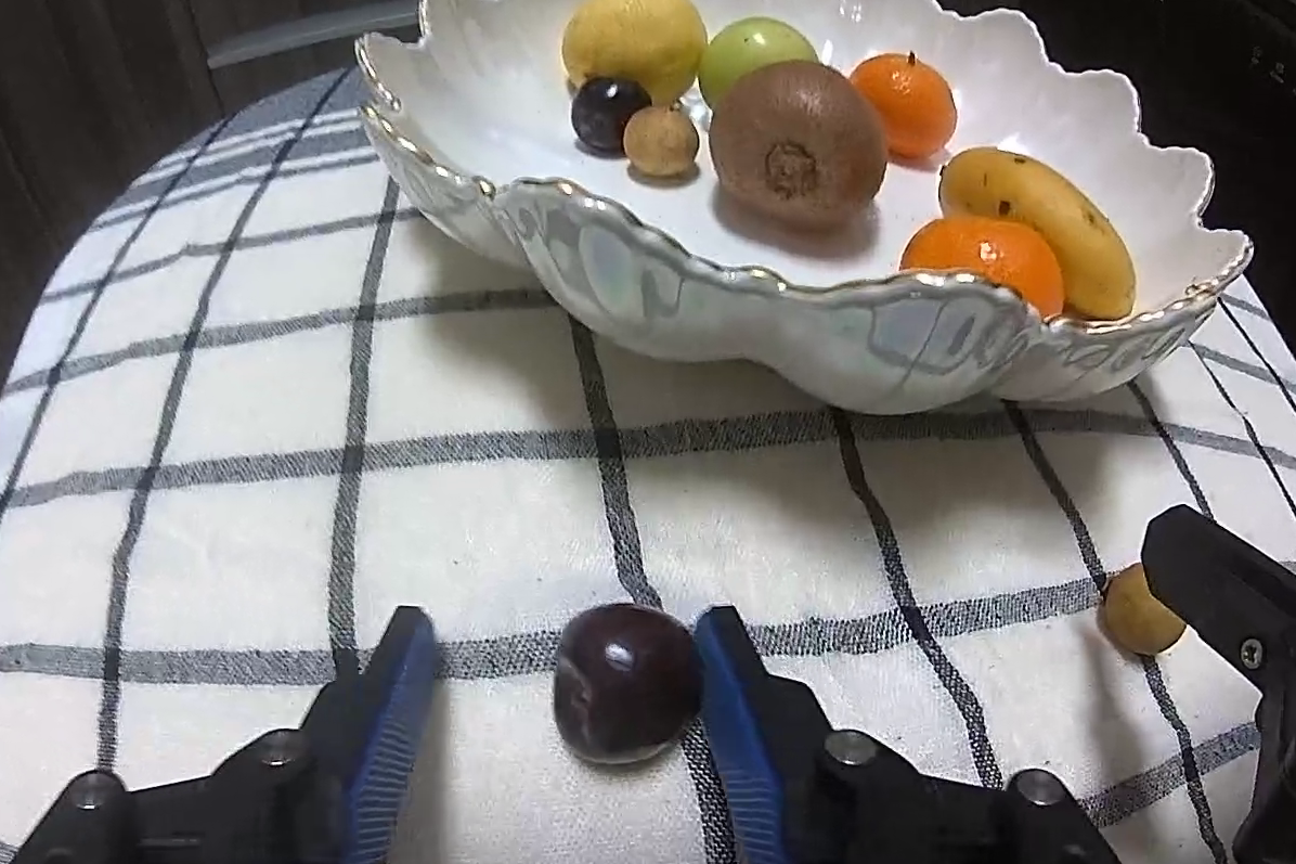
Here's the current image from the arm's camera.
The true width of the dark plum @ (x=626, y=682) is 2.5cm.
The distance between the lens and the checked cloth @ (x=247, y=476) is 15.5cm.
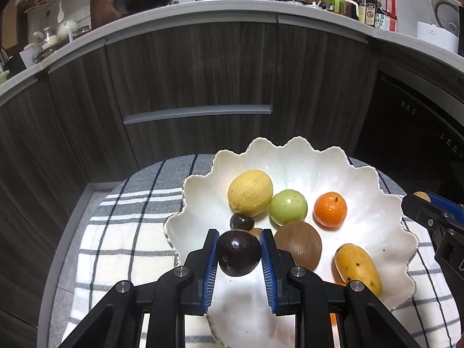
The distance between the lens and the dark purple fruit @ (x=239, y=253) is 10.1cm.
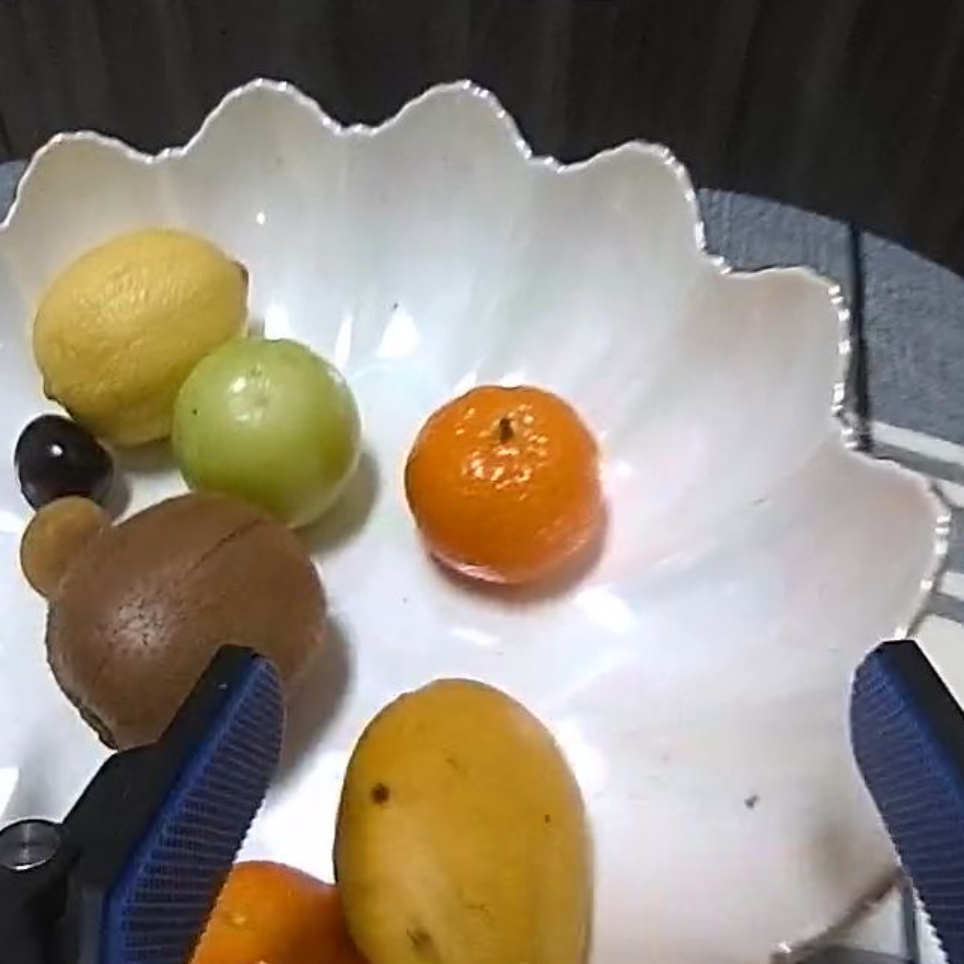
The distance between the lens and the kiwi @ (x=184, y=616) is 16.5cm.
